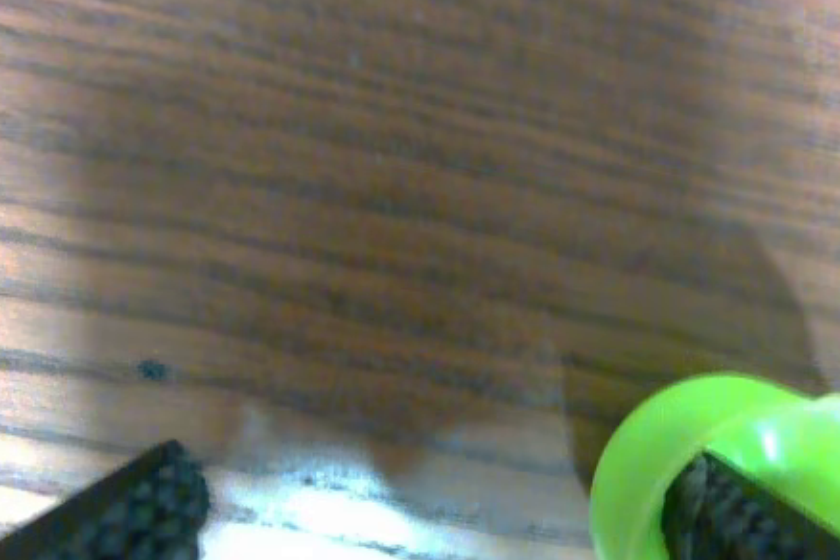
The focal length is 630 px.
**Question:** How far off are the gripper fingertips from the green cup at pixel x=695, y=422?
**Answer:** 41 mm

